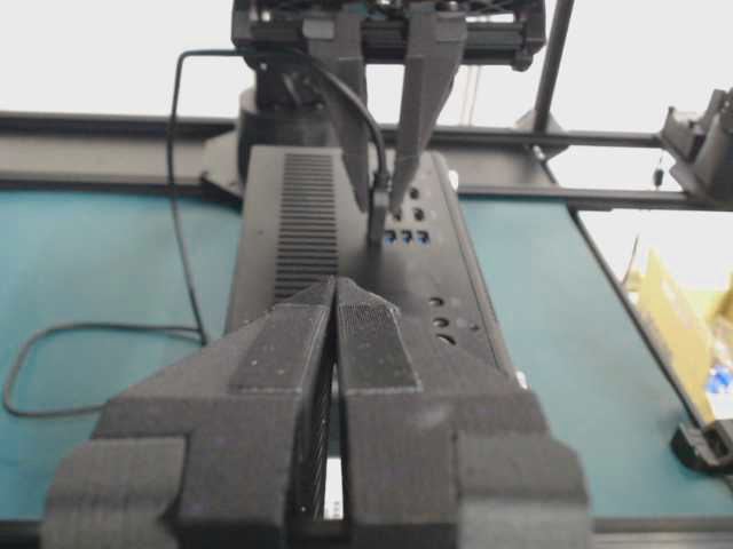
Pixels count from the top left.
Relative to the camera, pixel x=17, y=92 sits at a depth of 1.59 m.
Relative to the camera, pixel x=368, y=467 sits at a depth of 0.07 m.
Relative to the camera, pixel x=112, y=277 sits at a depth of 0.67 m.
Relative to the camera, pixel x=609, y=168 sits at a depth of 1.30 m.
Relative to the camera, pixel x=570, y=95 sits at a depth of 1.82 m.
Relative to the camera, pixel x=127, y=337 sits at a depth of 0.60 m.
